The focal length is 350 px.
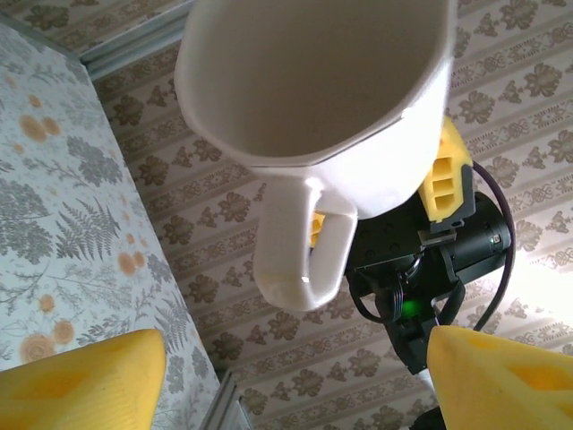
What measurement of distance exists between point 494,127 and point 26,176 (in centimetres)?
80.5

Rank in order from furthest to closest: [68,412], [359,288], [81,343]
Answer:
1. [81,343]
2. [359,288]
3. [68,412]

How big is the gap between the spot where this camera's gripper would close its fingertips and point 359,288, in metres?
0.22

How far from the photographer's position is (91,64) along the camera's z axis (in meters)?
0.72

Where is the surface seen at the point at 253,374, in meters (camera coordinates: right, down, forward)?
(-0.080, 0.355, 0.780)

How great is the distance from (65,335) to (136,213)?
11.62 inches

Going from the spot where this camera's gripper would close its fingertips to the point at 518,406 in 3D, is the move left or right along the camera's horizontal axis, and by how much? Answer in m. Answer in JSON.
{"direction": "right", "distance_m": 0.036}

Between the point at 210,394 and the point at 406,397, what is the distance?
1.389ft

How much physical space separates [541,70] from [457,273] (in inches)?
24.31

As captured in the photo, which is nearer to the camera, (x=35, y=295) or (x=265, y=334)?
(x=35, y=295)

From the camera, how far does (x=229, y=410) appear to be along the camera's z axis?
71.2 centimetres

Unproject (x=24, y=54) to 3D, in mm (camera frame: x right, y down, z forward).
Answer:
(-404, -246, 527)

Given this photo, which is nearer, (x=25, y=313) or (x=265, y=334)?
(x=25, y=313)

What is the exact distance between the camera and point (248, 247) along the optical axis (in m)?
0.76

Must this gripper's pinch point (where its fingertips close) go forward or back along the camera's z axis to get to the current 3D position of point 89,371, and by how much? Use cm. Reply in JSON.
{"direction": "back", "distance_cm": 2.4}

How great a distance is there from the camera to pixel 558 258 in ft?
2.33

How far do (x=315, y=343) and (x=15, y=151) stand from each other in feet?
2.07

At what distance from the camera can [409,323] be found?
305 mm

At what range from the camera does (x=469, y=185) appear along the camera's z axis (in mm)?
192

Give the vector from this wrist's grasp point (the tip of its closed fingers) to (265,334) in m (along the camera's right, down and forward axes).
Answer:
(-0.055, 0.228, 0.675)

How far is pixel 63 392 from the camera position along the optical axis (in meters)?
0.06

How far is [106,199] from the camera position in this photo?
0.59 metres

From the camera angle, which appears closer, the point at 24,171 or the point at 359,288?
the point at 359,288

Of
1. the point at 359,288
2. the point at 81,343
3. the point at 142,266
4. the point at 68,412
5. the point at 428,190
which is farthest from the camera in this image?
the point at 142,266

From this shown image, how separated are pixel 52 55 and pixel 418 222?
67.6 centimetres

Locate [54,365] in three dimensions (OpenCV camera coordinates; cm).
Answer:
(-4.9, 3.1, 7.2)

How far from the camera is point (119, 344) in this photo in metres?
0.08
